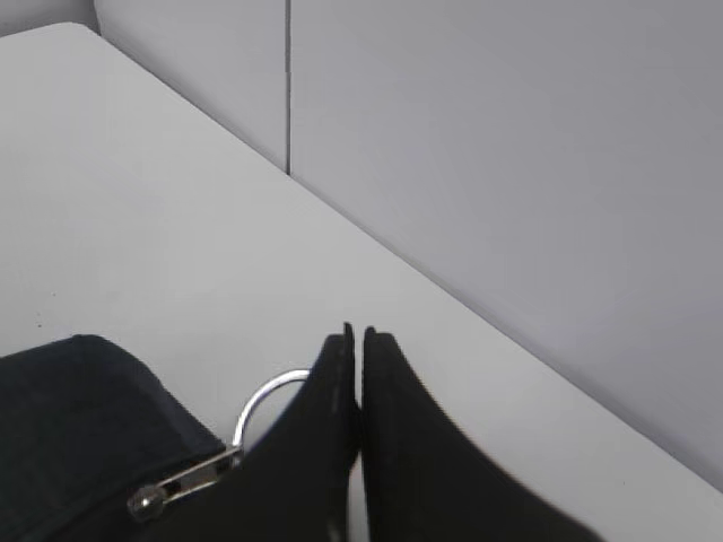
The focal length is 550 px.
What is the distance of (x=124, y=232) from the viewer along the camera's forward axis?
42.9cm

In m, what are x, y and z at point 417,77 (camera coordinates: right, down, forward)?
(0.033, -0.107, 0.344)

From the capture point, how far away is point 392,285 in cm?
40.9

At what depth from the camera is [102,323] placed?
368mm

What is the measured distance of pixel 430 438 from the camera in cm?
7.8

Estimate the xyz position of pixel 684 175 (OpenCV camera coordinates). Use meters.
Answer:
(0.149, -0.035, 0.260)

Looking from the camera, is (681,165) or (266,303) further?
(266,303)

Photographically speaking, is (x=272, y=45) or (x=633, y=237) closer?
(x=633, y=237)

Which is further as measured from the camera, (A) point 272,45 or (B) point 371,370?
(A) point 272,45

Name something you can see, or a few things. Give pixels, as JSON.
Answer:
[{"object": "ring", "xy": [262, 398]}]

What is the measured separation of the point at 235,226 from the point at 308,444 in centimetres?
38.0

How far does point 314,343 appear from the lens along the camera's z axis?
14.52 inches

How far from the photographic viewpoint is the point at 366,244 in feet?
1.432

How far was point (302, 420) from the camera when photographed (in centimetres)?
8.2

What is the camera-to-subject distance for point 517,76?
0.295 metres

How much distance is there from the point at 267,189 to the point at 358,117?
117 mm

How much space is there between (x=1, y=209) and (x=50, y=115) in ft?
0.439

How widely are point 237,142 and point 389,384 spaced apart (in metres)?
0.461
